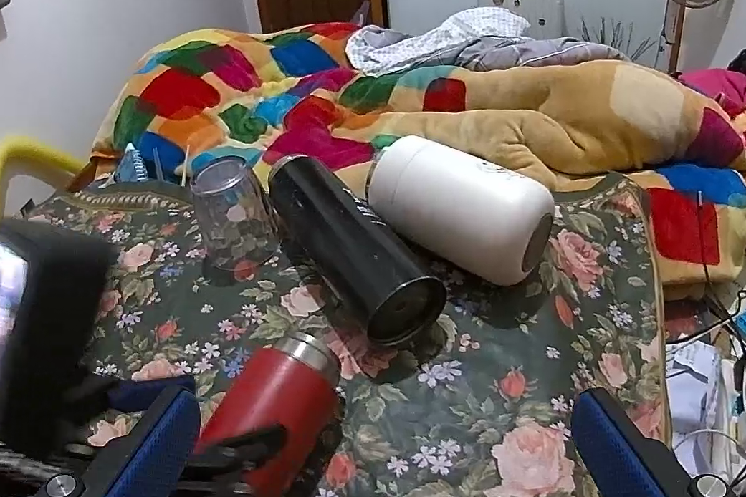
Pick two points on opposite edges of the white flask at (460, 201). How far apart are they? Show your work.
True size ≈ 7.8 cm
Opposite edges: (440, 255), (478, 158)
Size in pixels = √((478 - 440)² + (255 - 158)²) = 104 px
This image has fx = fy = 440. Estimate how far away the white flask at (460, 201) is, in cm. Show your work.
Depth = focal length · true size / size in pixels = 440 · 7.8 / 104 = 33.0 cm
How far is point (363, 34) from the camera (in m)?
1.024
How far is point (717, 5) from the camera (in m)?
1.214
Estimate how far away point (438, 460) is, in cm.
24.8
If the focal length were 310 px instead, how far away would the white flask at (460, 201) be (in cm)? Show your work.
Depth = focal length · true size / size in pixels = 310 · 7.8 / 104 = 23.2 cm
